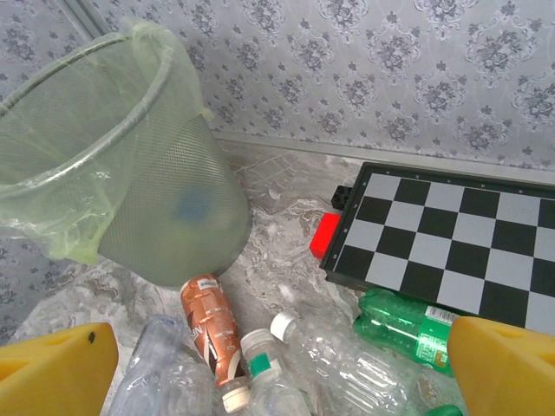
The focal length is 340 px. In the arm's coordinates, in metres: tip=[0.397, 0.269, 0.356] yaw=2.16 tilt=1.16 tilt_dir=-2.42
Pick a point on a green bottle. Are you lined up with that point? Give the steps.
Green bottle: at (408, 325)
Where the gripper would land if lowered vertically: below the picture
Gap right in the picture ≈ 0.047 m
Gap up in the picture ≈ 0.094 m
Picture right, in the arm's axes = (cos(yaw), sin(yaw)) = (cos(2.16), sin(2.16)) = (-0.556, 0.831)
Picture up, in the arm's axes = (-sin(yaw), cos(yaw)) = (-0.831, -0.556)
Move = gap right × picture right + gap up × picture up = 0.047 × (-0.556, 0.831) + 0.094 × (-0.831, -0.556) = (-0.104, -0.013) m
Goal = tip + move = (0.397, 0.269) + (-0.104, -0.013) = (0.293, 0.256) m
Length of the move = √((-0.104)² + (-0.013)²) = 0.105 m
Lined up (within 0.02 m)? 0.105 ≥ 0.02, so no
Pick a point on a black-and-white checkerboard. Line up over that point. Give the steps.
Black-and-white checkerboard: at (451, 243)
Where the gripper would land if lowered vertically: below the picture
Gap right in the picture ≈ 0.118 m
Gap up in the picture ≈ 0.186 m
Picture right, in the arm's axes = (cos(yaw), sin(yaw)) = (cos(2.16), sin(2.16)) = (-0.556, 0.831)
Picture up, in the arm's axes = (-sin(yaw), cos(yaw)) = (-0.831, -0.556)
Move = gap right × picture right + gap up × picture up = 0.118 × (-0.556, 0.831) + 0.186 × (-0.831, -0.556) = (-0.220, -0.005) m
Goal = tip + move = (0.397, 0.269) + (-0.220, -0.005) = (0.177, 0.264) m
Length of the move = √((-0.220)² + (-0.005)²) = 0.220 m
Lined up before the move (within 0.02 m)? 0.220 ≥ 0.02, so no
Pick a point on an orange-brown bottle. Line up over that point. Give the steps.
Orange-brown bottle: at (208, 329)
Where the gripper would land if lowered vertically: below the picture
Gap right in the picture ≈ -0.180 m
Gap up in the picture ≈ 0.119 m
Picture right, in the arm's axes = (cos(yaw), sin(yaw)) = (cos(2.16), sin(2.16)) = (-0.556, 0.831)
Picture up, in the arm's axes = (-sin(yaw), cos(yaw)) = (-0.831, -0.556)
Move = gap right × picture right + gap up × picture up = -0.180 × (-0.556, 0.831) + 0.119 × (-0.831, -0.556) = (0.001, -0.216) m
Goal = tip + move = (0.397, 0.269) + (0.001, -0.216) = (0.398, 0.053) m
Length of the move = √(0.001² + (-0.216)²) = 0.216 m
Lined up before the move (within 0.02 m)? 0.216 ≥ 0.02, so no
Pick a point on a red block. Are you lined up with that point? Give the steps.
Red block: at (326, 234)
Where the gripper would land if lowered vertically: below the picture
Gap right in the picture ≈ -0.026 m
Gap up in the picture ≈ 0.238 m
Picture right, in the arm's axes = (cos(yaw), sin(yaw)) = (cos(2.16), sin(2.16)) = (-0.556, 0.831)
Picture up, in the arm's axes = (-sin(yaw), cos(yaw)) = (-0.831, -0.556)
Move = gap right × picture right + gap up × picture up = -0.026 × (-0.556, 0.831) + 0.238 × (-0.831, -0.556) = (-0.183, -0.154) m
Goal = tip + move = (0.397, 0.269) + (-0.183, -0.154) = (0.214, 0.115) m
Length of the move = √((-0.183)² + (-0.154)²) = 0.239 m
Lined up (within 0.02 m)? 0.239 ≥ 0.02, so no
